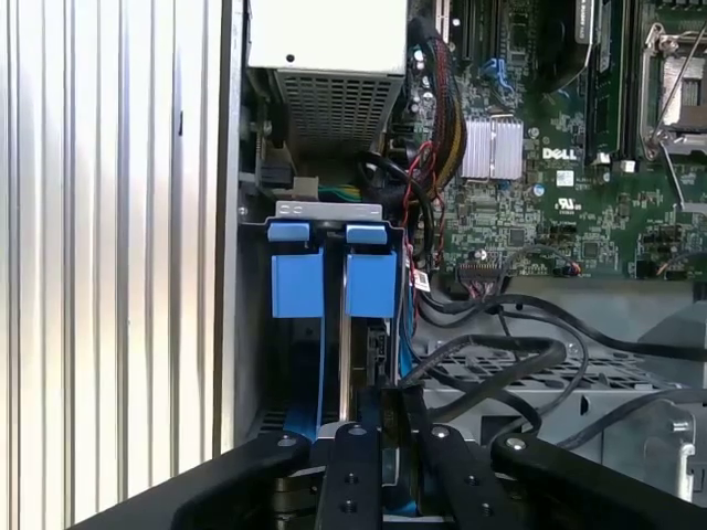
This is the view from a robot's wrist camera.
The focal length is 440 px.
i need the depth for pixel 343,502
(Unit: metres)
0.080 m
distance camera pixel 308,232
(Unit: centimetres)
17.7 cm
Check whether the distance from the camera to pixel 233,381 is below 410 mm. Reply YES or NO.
YES
